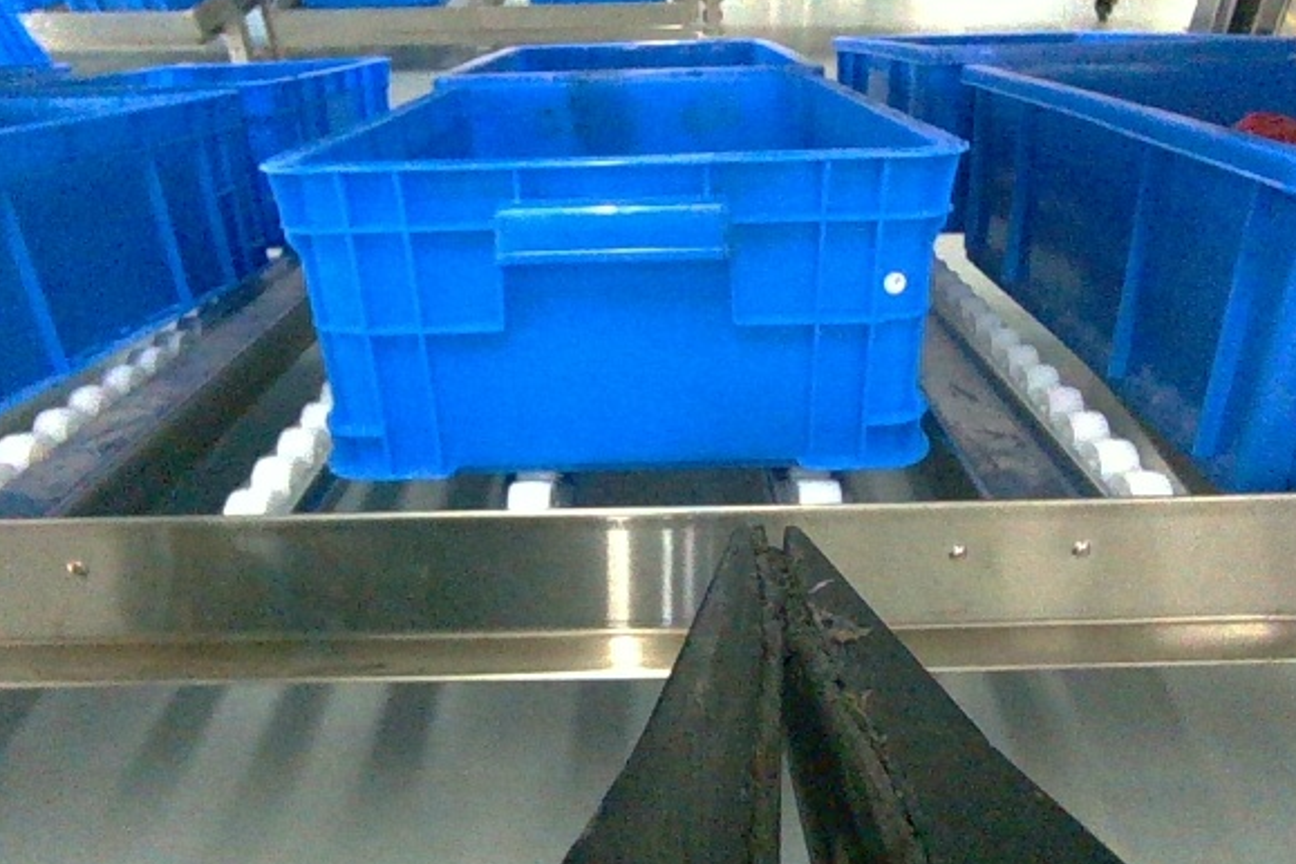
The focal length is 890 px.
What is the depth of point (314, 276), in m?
0.41
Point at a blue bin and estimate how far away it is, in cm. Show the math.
Pixel: (589, 269)
Edges: (307, 279), (929, 266)
Span in the image = √((929 - 307)² + (279 - 266)²) = 622 px
Physical span ≈ 28.7 cm
Depth = focal length × physical span / span in the image = 890 × 28.7 / 622 = 41.1 cm
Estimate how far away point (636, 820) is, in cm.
6.3
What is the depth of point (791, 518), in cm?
38.9
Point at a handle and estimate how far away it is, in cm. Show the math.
Pixel: (679, 231)
Edges: (495, 235), (725, 229)
Span in the image = √((725 - 495)² + (235 - 229)²) = 230 px
Physical span ≈ 9.8 cm
Depth = focal length × physical span / span in the image = 890 × 9.8 / 230 = 37.9 cm
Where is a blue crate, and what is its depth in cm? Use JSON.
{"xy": [1182, 247], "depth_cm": 45.8}
